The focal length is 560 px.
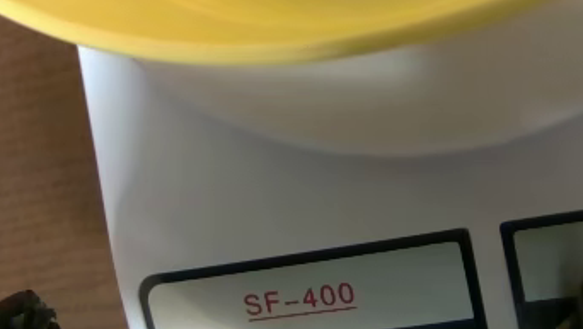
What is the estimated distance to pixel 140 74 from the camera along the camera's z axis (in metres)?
0.114

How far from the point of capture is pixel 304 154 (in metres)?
0.105

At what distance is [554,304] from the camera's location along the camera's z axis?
3.84 inches

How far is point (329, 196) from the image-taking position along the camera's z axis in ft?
0.344

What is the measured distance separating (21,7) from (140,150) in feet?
0.219

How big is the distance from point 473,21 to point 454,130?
0.162 feet

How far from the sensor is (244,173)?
4.29 inches

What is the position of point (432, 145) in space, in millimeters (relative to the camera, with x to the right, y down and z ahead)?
(23, -3, 91)

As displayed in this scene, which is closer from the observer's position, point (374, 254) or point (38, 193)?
point (374, 254)

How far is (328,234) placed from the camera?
0.347ft

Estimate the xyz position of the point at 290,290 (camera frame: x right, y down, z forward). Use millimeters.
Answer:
(0, 24, 110)

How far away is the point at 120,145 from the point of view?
117mm

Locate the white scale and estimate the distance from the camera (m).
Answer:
(449, 167), 0.098 m

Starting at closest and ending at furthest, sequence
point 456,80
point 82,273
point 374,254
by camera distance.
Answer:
point 456,80 < point 374,254 < point 82,273

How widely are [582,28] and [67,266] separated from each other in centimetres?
13.1

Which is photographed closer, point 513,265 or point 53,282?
point 513,265

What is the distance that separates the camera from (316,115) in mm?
92
